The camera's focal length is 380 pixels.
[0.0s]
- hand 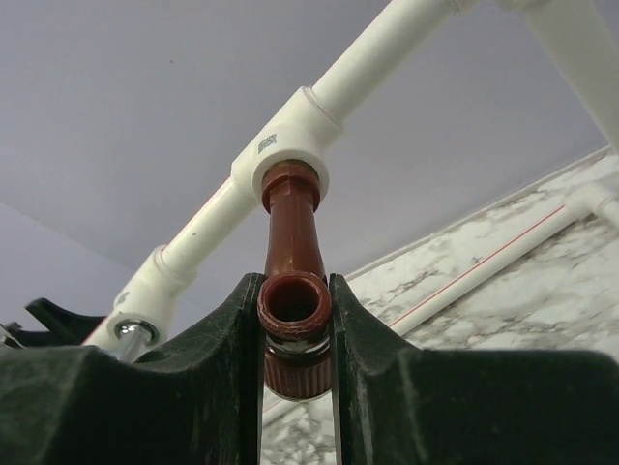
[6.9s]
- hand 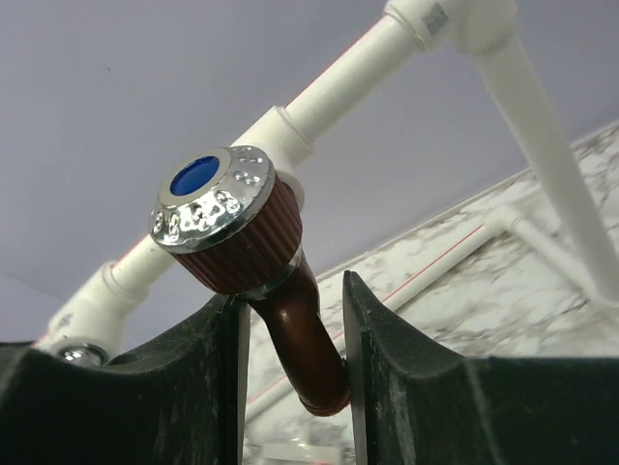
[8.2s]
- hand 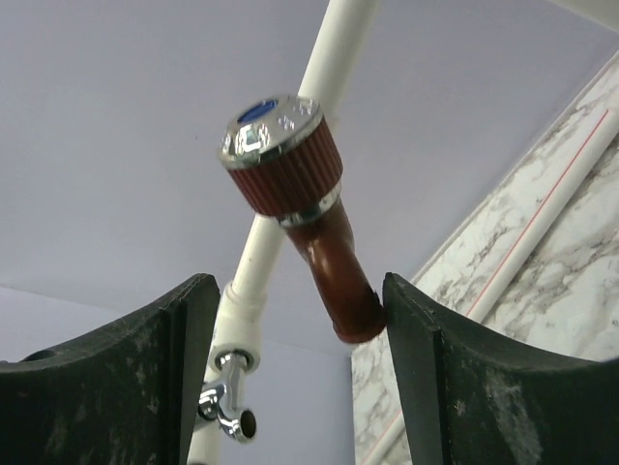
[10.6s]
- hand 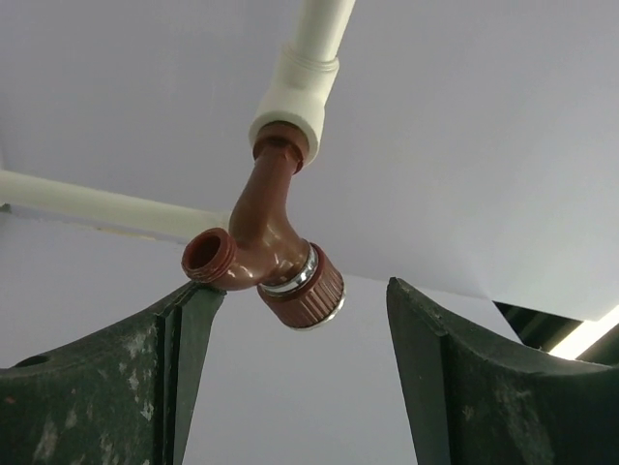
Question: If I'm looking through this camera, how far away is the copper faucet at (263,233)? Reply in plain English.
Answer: The scene depth at the copper faucet at (263,233) is 0.156 m.

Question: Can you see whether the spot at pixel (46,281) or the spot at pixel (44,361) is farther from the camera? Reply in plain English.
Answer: Out of the spot at pixel (46,281) and the spot at pixel (44,361), the one further from the camera is the spot at pixel (46,281).

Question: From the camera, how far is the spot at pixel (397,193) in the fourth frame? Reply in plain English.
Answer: Seen from the camera, the spot at pixel (397,193) in the fourth frame lies at a depth of 0.641 m.

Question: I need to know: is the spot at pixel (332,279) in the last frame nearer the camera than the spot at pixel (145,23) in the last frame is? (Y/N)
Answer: Y

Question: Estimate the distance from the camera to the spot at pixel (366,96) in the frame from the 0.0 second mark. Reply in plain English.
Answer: The camera sees the spot at pixel (366,96) in the frame from the 0.0 second mark at a depth of 0.183 m.

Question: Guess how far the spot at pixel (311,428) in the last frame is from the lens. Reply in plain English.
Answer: The photo places the spot at pixel (311,428) in the last frame at a depth of 0.499 m.

